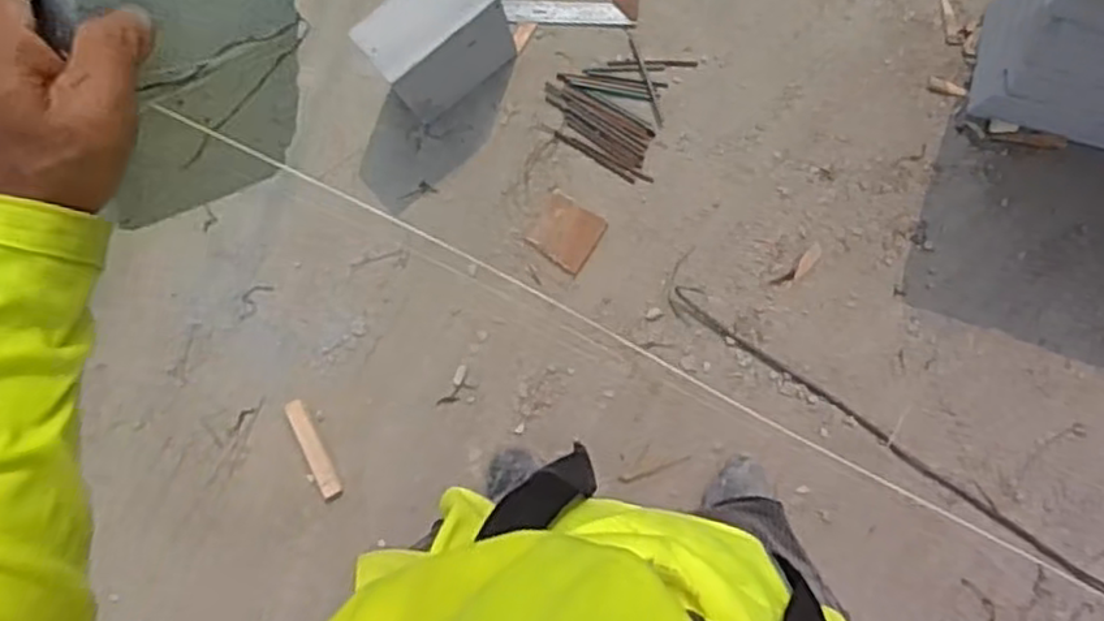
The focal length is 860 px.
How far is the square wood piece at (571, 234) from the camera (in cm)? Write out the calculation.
Edges: (585, 208), (552, 265)
Physical span ≈ 10.6 cm
Span in the image = √((585 − 552)² + (265 − 208)²) = 66 px
Distance = focal length × physical span ÷ span in the image = 860 × 10.6 ÷ 66 = 138.1 cm
